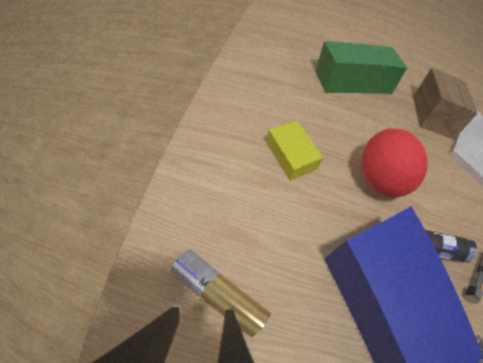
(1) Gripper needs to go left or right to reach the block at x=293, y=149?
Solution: right
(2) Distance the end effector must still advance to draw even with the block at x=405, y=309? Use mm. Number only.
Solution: 32
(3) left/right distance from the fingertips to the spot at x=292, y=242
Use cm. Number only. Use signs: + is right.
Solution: +5.6
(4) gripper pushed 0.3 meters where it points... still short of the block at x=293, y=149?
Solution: nope
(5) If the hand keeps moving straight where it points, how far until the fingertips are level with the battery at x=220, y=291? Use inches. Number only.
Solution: 2.4
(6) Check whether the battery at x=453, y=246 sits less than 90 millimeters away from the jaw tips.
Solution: nope
